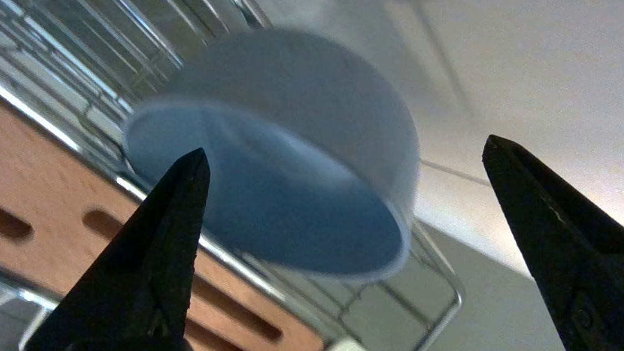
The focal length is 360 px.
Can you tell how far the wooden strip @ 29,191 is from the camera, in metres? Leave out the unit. 0.128
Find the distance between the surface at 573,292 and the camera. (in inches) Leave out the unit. 3.0
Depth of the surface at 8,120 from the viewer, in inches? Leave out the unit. 4.7
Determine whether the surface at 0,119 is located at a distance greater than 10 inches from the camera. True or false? false
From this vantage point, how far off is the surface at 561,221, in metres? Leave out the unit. 0.080
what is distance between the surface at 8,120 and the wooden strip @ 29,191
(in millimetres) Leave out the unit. 25
